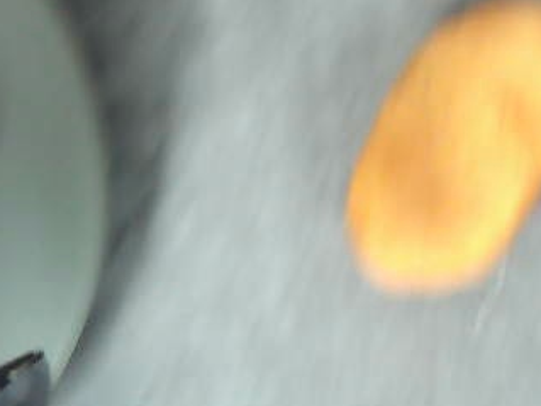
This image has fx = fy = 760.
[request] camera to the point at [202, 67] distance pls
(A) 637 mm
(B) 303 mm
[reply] (B)
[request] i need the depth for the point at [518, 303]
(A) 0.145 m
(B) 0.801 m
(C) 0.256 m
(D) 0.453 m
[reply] (C)
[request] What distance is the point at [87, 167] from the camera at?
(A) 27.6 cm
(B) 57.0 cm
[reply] (A)
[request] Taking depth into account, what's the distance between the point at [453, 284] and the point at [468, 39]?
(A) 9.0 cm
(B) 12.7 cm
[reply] (A)
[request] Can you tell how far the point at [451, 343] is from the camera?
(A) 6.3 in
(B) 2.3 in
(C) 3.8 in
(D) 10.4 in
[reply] (D)
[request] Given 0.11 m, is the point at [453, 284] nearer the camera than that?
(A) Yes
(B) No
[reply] (B)
